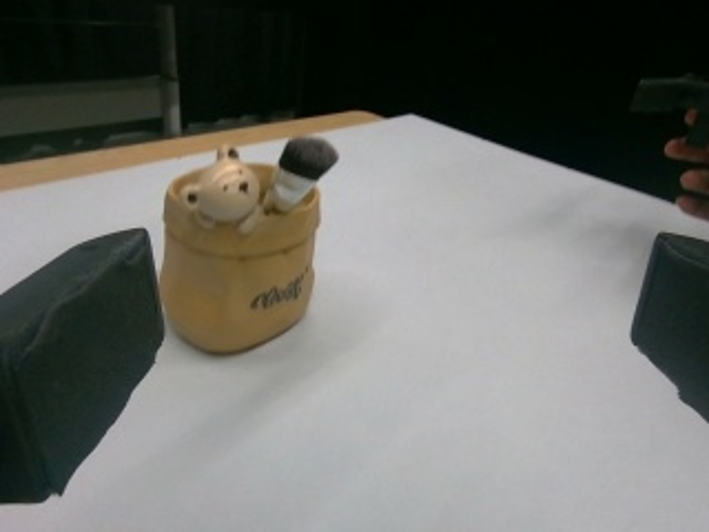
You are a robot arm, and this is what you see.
From where the picture was taken, the brush located at [302, 167] is about 19 centimetres away.
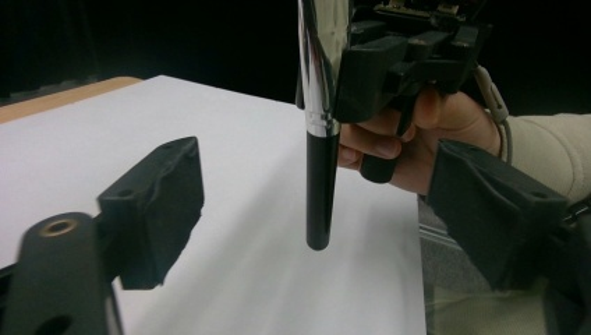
From where the picture was taken, the spot at [305, 295] is about 22 centimetres away.
